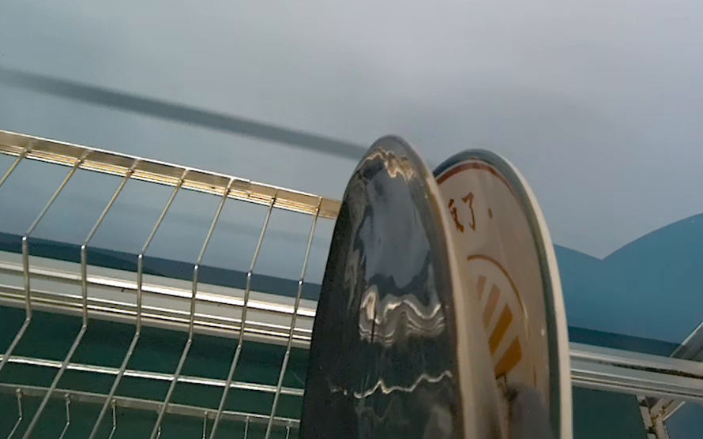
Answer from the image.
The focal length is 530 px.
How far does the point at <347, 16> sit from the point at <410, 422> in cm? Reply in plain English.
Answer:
It's about 29.2 centimeters.
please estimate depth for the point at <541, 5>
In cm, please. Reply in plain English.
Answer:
Roughly 33.4 centimeters from the viewpoint.
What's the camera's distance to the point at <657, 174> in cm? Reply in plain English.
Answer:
It's roughly 42.9 centimeters from the lens.
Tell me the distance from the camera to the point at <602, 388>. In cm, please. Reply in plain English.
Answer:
Maybe 57.5 centimeters.
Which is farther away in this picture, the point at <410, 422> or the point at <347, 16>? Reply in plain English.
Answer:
Looks like the point at <347, 16>.
